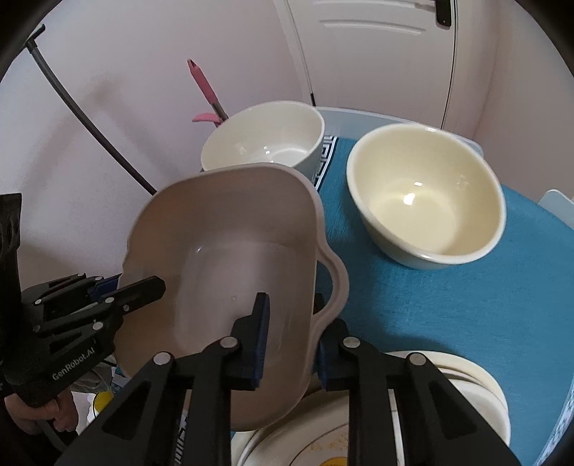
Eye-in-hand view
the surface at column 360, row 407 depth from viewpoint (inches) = 2
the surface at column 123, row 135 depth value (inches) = 15
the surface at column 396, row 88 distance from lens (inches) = 28
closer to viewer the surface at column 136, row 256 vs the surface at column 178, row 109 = surface at column 136, row 256
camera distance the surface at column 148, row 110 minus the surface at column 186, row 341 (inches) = 10
